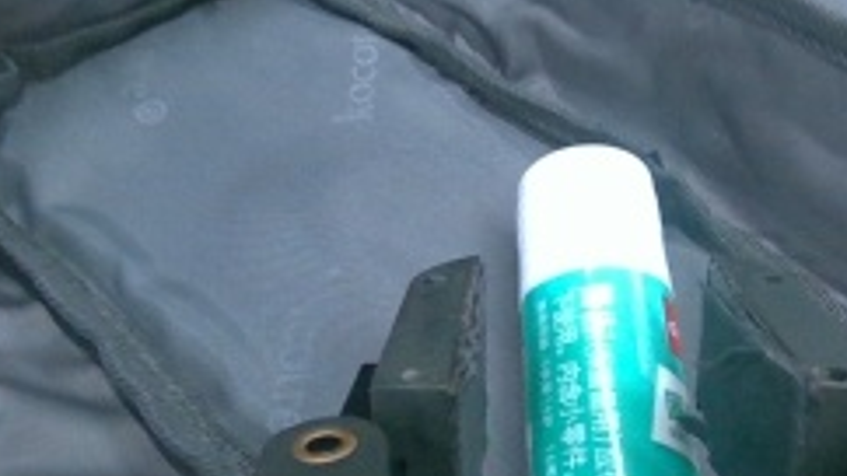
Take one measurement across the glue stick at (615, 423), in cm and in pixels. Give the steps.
Actual size: about 1.8 cm
Edges: (531, 427), (681, 420)
Size in the image = sqrt((681 - 531)^2 + (427 - 420)^2) = 150 px
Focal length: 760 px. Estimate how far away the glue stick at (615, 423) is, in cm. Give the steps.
Depth = focal length * actual size / size in the image = 760 * 1.8 / 150 = 9.1 cm
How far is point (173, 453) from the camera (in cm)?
12.2
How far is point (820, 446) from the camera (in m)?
0.072
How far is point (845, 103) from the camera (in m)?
0.136
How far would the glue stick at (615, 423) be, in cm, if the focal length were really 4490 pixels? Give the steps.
Depth = focal length * actual size / size in the image = 4490 * 1.8 / 150 = 53.9 cm
